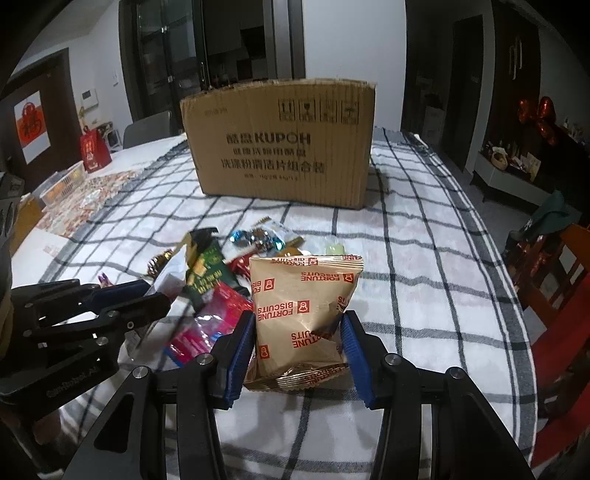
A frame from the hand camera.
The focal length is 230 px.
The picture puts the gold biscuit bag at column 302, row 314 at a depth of 100 millimetres.
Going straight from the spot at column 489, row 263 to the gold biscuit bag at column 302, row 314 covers 242 millimetres.
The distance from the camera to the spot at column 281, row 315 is 104 millimetres.
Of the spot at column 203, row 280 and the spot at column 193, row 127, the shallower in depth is the spot at column 203, row 280.
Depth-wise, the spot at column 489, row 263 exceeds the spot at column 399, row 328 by 36 millimetres.
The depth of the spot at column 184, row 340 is 140 millimetres.
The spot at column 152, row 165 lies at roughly 475 millimetres from the camera.
